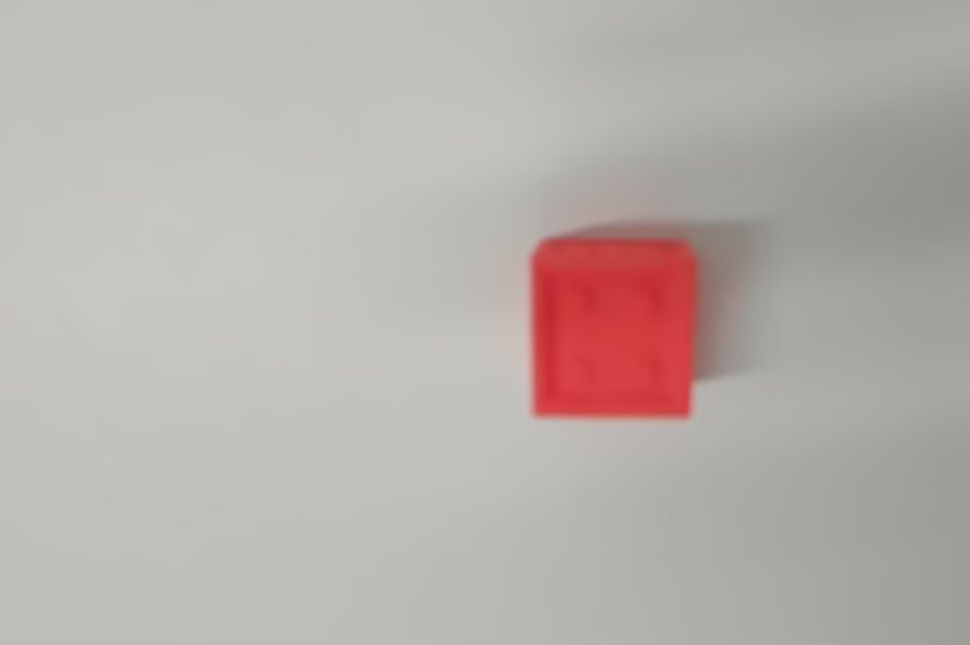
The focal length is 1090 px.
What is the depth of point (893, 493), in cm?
42.3
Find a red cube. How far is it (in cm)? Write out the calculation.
Pixel: (611, 299)
Opposite edges: (615, 241), (615, 416)
Apparent span = 416 − 241 = 175 px
Actual span ≈ 6.0 cm
Depth = focal length × actual span ÷ apparent span = 1090 × 6.0 ÷ 175 = 37.4 cm
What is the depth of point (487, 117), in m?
0.386
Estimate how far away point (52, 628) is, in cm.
44.6
